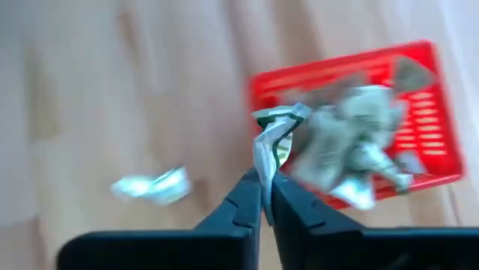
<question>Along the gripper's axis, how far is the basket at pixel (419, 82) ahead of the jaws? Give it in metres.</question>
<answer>0.109 m.</answer>
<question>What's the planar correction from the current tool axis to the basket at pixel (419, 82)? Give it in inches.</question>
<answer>Right by 5.4 in; up by 1.0 in.</answer>
